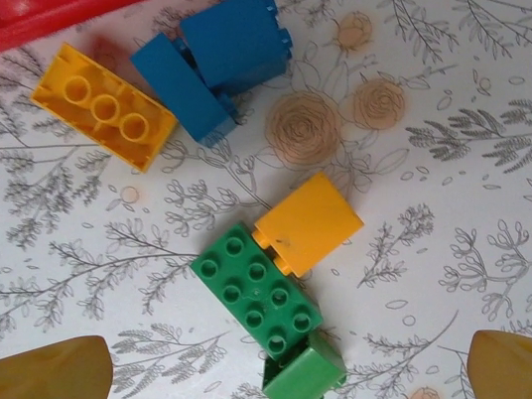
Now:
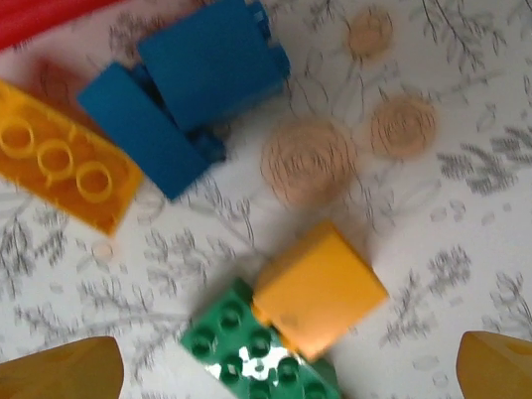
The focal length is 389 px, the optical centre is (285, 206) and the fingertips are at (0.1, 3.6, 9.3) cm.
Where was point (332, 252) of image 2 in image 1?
[319, 186]
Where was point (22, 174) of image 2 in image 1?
[77, 120]
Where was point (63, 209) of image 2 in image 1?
[106, 150]
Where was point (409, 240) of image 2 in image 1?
[383, 196]
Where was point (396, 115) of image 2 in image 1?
[373, 94]
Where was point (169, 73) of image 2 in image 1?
[201, 43]
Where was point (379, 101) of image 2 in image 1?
[360, 83]
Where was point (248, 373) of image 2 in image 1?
[246, 294]
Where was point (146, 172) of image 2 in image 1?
[179, 119]
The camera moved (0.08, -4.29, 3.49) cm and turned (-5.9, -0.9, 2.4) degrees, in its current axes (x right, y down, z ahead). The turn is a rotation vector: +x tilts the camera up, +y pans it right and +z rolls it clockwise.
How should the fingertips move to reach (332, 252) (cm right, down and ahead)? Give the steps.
In image 1: (319, 186)
Lens distortion: small
Without the rotation = (319, 186) rotated by (5.9, 0.9, -2.4) degrees = (324, 144)
Parallax in y = 144 - 252 = -108 px
Pixels from centre = 144 - 206 = -62 px
Depth = (focal length × move down - pixels from centre × move ahead) / parallax = (389 × (-4.29) - (-62) × 3.49) / (-108) = (-1668.81 - (-216.38)) / (-108) = -1452.43 / (-108) = 13.4 cm
Right of the camera = (x - centre x) × depth / focal length = (332 - 285) × 13.4 / 389 = 1.6 cm
Down from the camera = (y - centre y) × depth / focal length = (252 - 206) × 13.4 / 389 = 1.6 cm
From the fingertips = (right, down, depth) - fingertips = (1.6, 1.6, 13.4) - (0.1, 3.6, 9.3) = (1.5, -2.0, 4.1) cm
Between the fingers? no
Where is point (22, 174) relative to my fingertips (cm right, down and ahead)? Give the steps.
In image 1: (77, 120)
Lens distortion: small
Without the rotation = (77, 120) rotated by (5.9, 0.9, -2.4) degrees = (75, 87)
Parallax in y = 87 - 174 = -87 px
Pixels from centre = 87 - 206 = -119 px
Depth = (focal length × move down - pixels from centre × move ahead) / parallax = (389 × (-4.29) - (-119) × 3.49) / (-87) = (-1668.81 - (-415.31)) / (-87) = -1253.5 / (-87) = 14.4 cm
Right of the camera ≈ -9.9 cm
Down from the camera ≈ -1.2 cm
From the fingertips = (right, down, depth) - fingertips = (-9.9, -1.2, 14.4) - (0.1, 3.6, 9.3) = (-10.0, -4.8, 5.1) cm
Between the fingers? no
